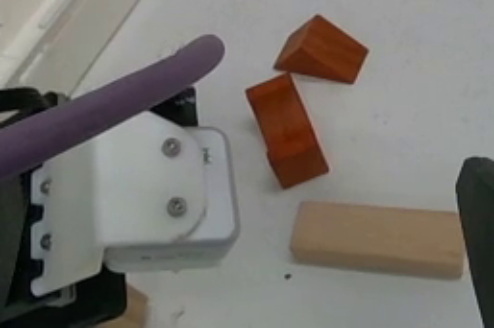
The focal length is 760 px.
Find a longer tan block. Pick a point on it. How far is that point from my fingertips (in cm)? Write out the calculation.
Where the fingertips would meet: pixel (238, 178), depth ≈ 14.9 cm
Longer tan block: pixel (412, 242), depth ≈ 38.6 cm
Ahead = object depth − fingertip depth = 38.6 − 14.9 = 23.7 cm
Right of the fingertips ≈ 8.0 cm
Down from the fingertips ≈ 6.4 cm
Straight-line distance = √(ahead² + right² + down²) = √(23.7² + 8.0² + 6.4²) = 25.8 cm
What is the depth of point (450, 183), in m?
0.415
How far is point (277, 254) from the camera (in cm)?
42.0
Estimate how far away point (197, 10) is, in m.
0.561
